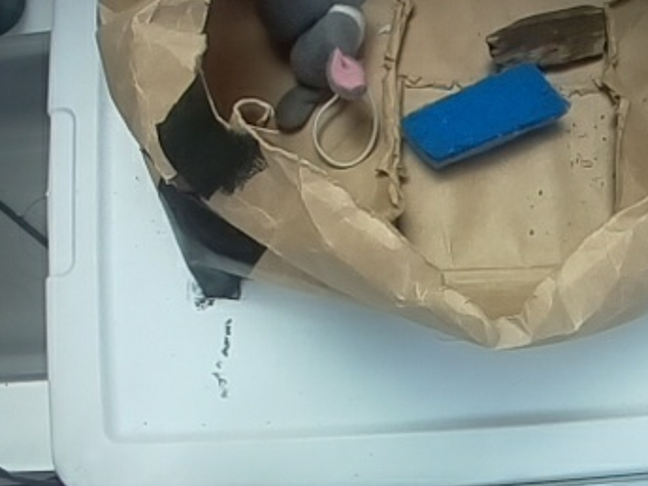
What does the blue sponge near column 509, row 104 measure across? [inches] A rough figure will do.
Probably around 1 in.
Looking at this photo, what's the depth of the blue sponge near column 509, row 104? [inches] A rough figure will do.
11 in or so.
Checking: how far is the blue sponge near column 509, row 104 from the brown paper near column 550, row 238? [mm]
Around 64 mm.
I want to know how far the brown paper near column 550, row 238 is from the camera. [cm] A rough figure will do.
Around 29 cm.
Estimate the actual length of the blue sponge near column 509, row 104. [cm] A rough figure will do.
It measures roughly 7 cm.
